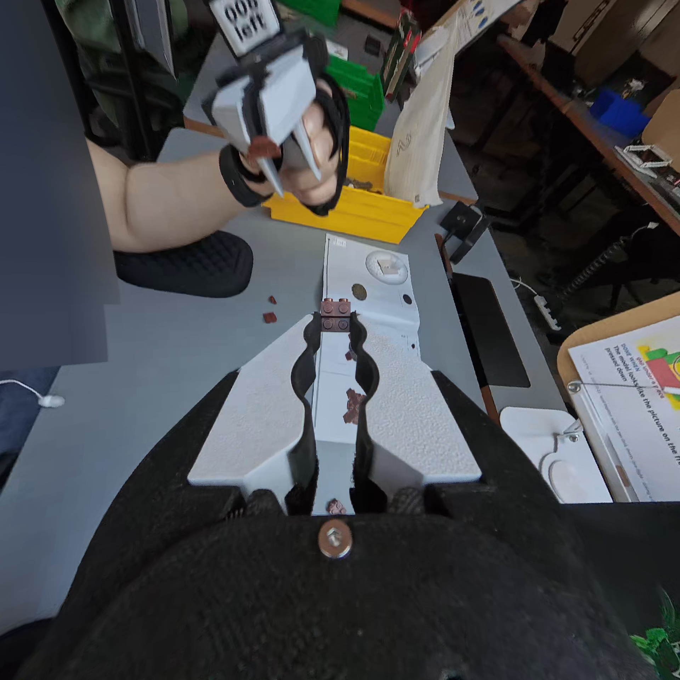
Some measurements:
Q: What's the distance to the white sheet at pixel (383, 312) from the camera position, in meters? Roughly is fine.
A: 0.49m
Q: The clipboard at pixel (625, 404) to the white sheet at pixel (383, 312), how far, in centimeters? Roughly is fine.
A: 32cm
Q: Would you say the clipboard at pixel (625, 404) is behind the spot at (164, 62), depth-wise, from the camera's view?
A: No
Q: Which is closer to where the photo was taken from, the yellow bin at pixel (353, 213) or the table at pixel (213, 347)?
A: The table
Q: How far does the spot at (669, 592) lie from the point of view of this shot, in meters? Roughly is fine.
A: 0.19m
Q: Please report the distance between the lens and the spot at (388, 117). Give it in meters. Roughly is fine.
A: 0.89m
